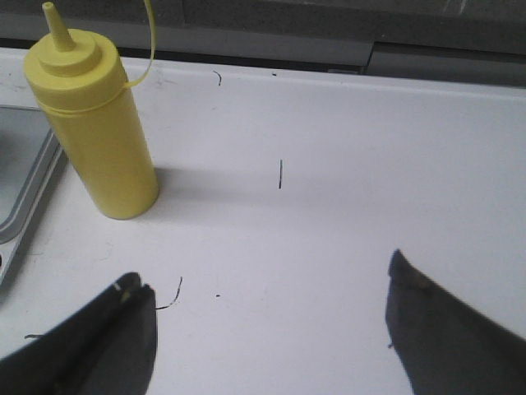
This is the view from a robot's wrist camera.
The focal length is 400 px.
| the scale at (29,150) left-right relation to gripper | Left. |
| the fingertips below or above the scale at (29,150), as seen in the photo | Below. |
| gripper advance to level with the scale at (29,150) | 271 mm. |
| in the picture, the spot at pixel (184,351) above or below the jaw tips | Below. |
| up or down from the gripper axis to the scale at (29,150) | Down. |
